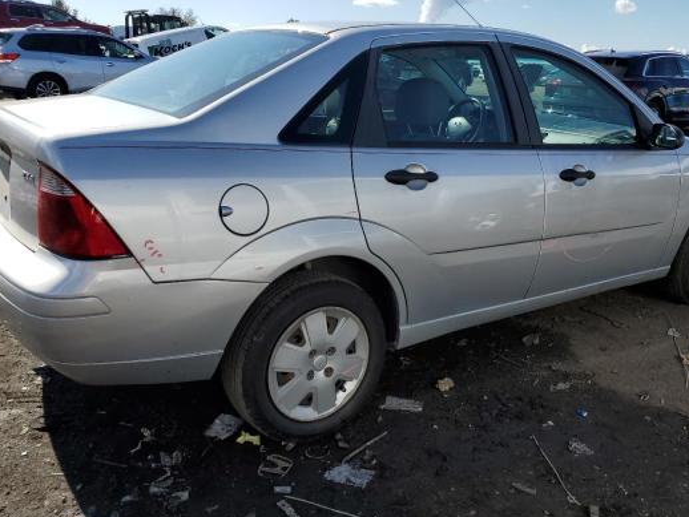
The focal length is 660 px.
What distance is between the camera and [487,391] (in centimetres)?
334

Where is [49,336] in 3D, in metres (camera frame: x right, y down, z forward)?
(-1.00, 0.27, 2.29)

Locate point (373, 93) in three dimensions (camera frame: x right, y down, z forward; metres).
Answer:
(0.12, -0.70, 2.82)

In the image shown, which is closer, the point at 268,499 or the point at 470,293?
the point at 268,499

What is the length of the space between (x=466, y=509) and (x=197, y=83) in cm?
207

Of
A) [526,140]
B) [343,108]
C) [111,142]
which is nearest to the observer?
[111,142]

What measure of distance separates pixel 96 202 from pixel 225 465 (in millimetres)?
1181

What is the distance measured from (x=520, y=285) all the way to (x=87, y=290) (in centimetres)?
211

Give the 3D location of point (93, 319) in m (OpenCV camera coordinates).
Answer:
(-0.84, 0.21, 2.27)

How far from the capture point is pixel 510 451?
9.36ft

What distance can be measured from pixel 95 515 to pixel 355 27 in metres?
2.25

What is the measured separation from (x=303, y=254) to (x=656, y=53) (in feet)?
39.4

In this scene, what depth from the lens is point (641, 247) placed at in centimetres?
392

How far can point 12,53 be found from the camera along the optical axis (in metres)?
13.4

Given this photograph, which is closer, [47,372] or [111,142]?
[111,142]

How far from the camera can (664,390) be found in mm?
3423

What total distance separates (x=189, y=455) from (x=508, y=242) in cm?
174

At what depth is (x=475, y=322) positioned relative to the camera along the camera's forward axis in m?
3.33

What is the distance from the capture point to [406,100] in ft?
9.81

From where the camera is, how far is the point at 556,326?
164 inches

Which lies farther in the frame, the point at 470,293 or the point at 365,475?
the point at 470,293

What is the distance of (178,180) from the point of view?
2303mm

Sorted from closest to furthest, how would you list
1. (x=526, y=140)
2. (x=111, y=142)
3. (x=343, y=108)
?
(x=111, y=142), (x=343, y=108), (x=526, y=140)
